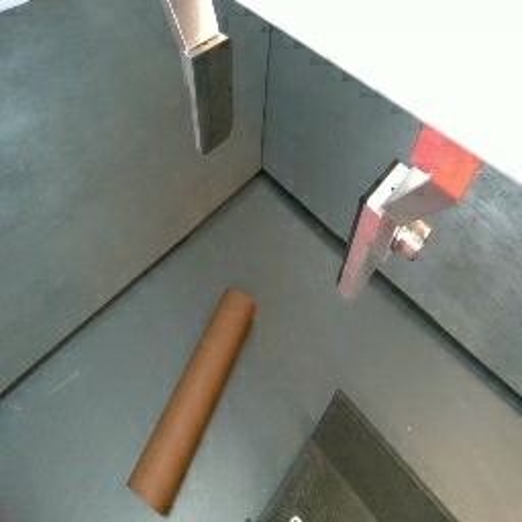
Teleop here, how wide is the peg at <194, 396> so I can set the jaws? 3 cm
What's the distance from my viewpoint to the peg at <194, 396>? 26 cm
